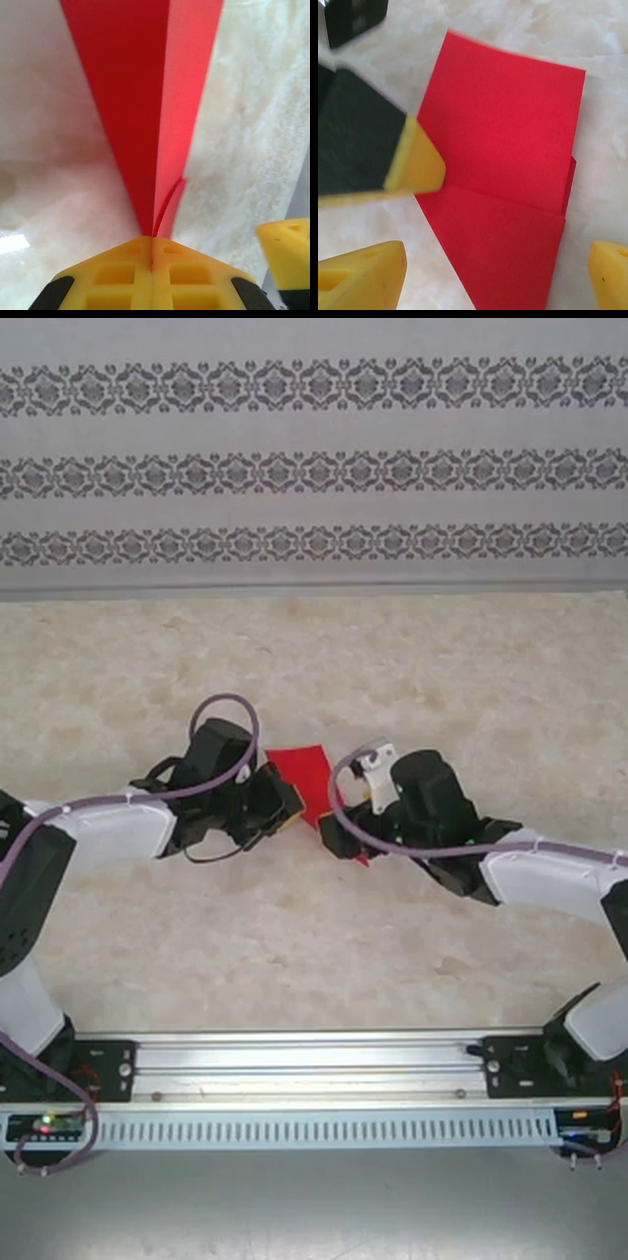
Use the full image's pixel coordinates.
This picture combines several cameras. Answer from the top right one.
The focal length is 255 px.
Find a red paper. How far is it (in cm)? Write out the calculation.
Location: (503, 148)
Edge pixels: (467, 294), (512, 54)
Size in pixels = √((512 − 467)² + (294 − 54)²) = 244 px
True size ≈ 16.5 cm
Depth = focal length × true size ÷ size in pixels = 255 × 16.5 ÷ 244 = 17.2 cm
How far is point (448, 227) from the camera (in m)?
0.15
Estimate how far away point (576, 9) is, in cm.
23.3
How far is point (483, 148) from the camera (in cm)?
16.6
